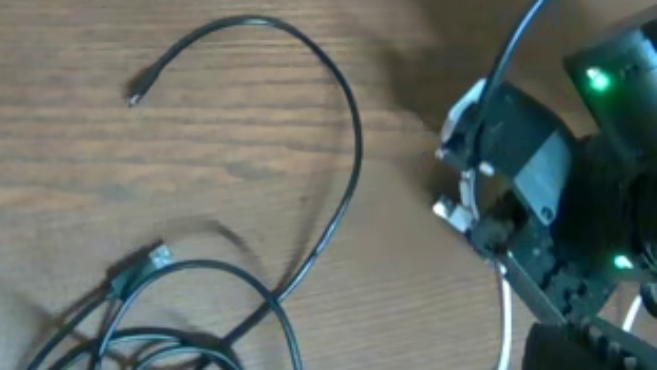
Looking at point (28,98) and point (355,185), the one further back is point (355,185).
The range from the camera to point (518,322) is 19.9 in.
The depth of point (134,117) is 16.2 in.
From the look of it, point (136,178) is 16.0 in from the camera.
The picture puts point (311,142) at a depth of 18.1 in.
The depth at point (180,182) is 16.5 in.
